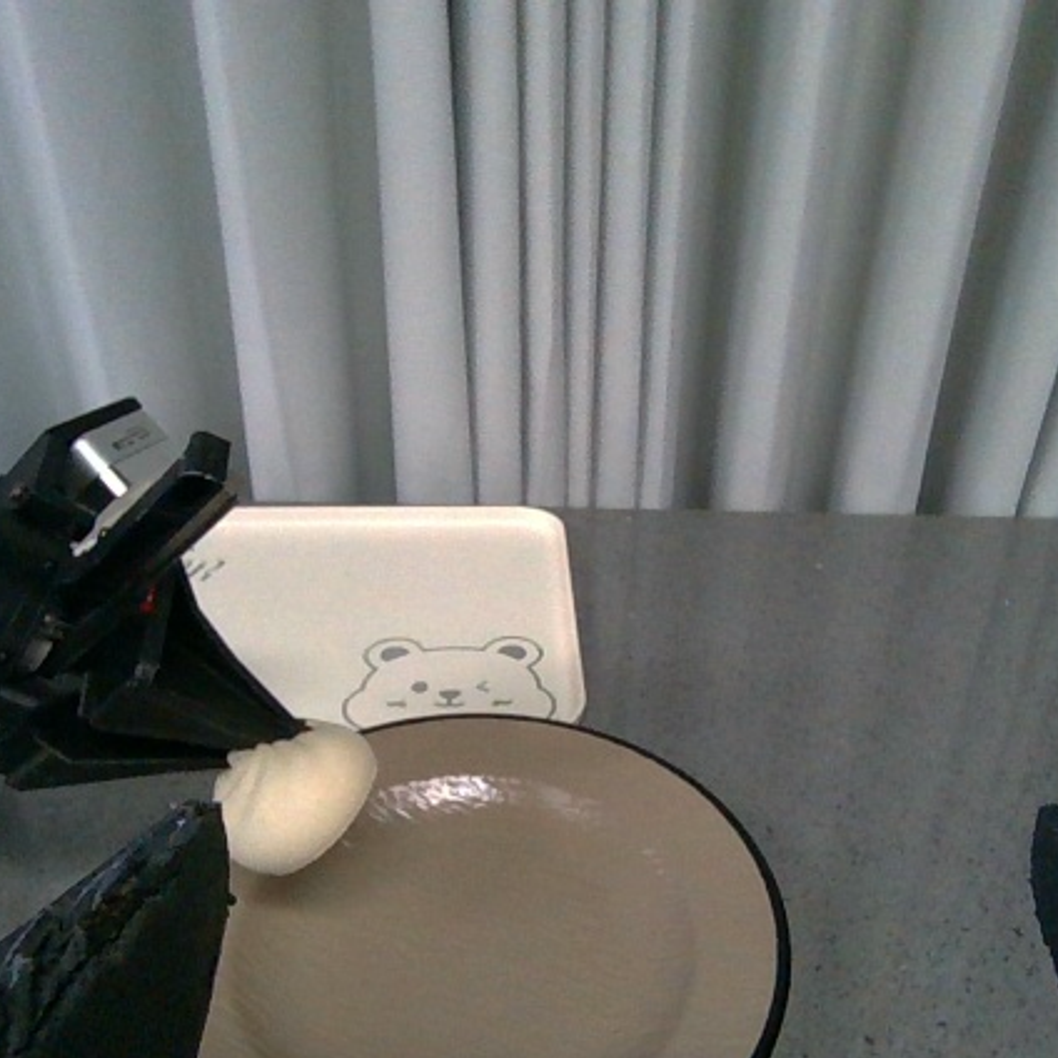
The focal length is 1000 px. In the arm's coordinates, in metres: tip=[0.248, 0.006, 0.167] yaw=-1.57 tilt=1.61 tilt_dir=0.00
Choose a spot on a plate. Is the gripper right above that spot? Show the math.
Plate: at (517, 996)
Spot straight below the gripper: below the picture
Error right in the picture ~ -0.018 m
Error up in the picture ~ 0.171 m
Picture right, in the arm's axes = (cos(yaw), sin(yaw)) = (cos(-1.57), sin(-1.57)) = (0.001, -1.000)
Picture up, in the arm's axes = (-sin(yaw), cos(yaw)) = (1.000, 0.001)
Move = error right * picture right + error up * picture up = -0.018 * (0.001, -1.000) + 0.171 * (1.000, 0.001) = (0.171, 0.018) m
Goal = tip + move = (0.248, 0.006) + (0.171, 0.018) = (0.419, 0.024) m
Length of the move = sqrt(0.171**2 + 0.018**2) = 0.172 m
Lined up (within 0.02 m)? 0.172 >= 0.02, so no
